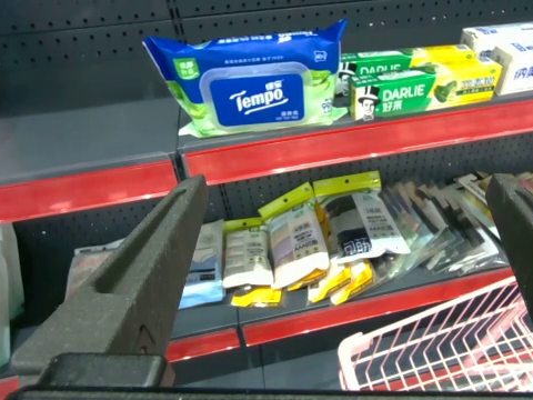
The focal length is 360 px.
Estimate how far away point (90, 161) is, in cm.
40.5
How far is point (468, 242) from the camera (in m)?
0.972
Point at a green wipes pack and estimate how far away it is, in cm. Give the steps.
Location: (250, 82)
Endpoints: (168, 87), (335, 72)
Span in pixels = √((335 - 168)² + (87 - 72)²) = 168 px
Actual span ≈ 17.8 cm
Distance = focal length · actual span / span in pixels = 360 · 17.8 / 168 = 38.1 cm
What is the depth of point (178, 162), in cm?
41.9
